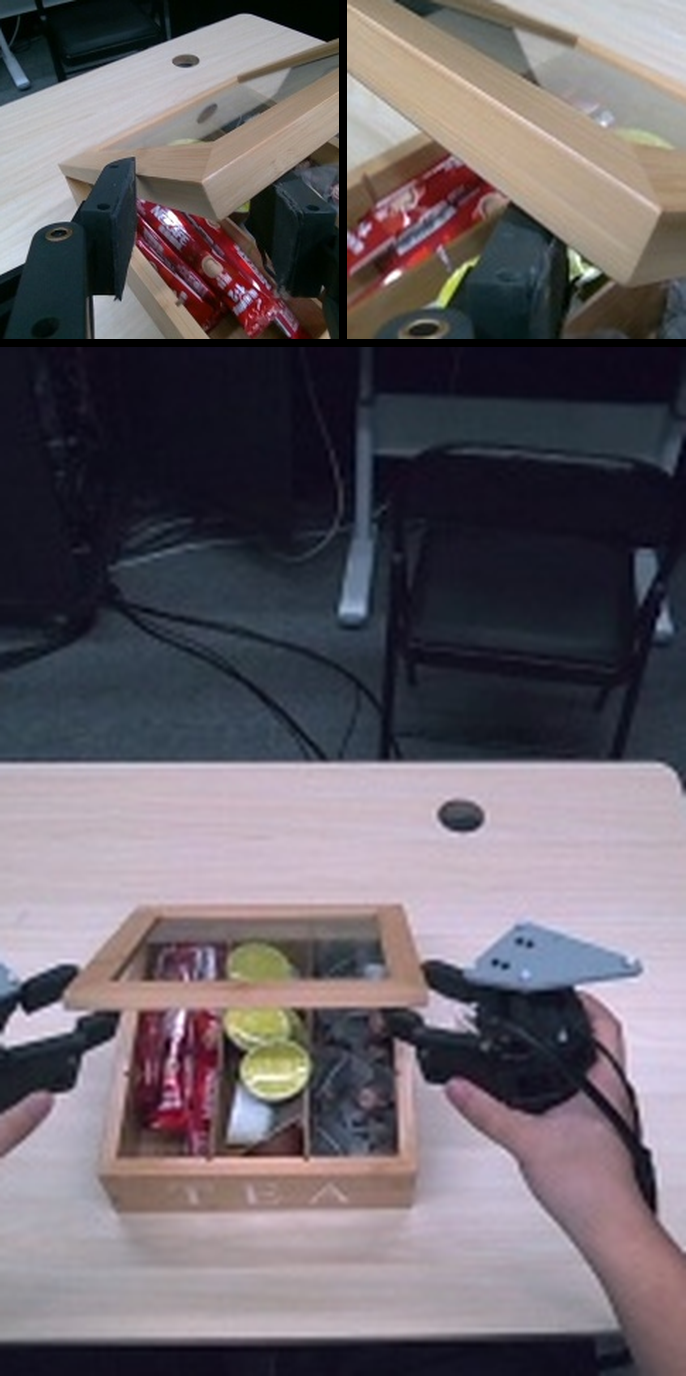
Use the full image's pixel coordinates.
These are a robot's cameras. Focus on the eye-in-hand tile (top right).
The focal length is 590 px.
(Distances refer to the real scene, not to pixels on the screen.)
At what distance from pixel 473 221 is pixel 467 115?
0.194 meters

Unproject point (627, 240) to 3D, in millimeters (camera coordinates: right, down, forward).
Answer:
(15, 9, 77)

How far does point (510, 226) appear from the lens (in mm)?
87

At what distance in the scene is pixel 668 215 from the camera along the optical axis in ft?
0.245

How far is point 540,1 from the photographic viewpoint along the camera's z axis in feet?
1.953

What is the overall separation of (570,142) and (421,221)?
21.3cm

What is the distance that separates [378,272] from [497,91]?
0.717ft

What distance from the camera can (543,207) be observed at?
87 mm

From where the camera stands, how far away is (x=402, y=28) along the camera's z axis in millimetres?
129

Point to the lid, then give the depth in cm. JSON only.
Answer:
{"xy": [459, 109], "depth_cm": 9.9}

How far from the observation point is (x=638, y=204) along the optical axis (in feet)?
0.250

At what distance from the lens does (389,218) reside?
287 mm

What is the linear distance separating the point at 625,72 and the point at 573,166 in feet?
0.873

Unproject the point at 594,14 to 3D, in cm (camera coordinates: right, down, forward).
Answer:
(7.6, -14.7, 56.2)

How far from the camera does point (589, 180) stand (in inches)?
3.21
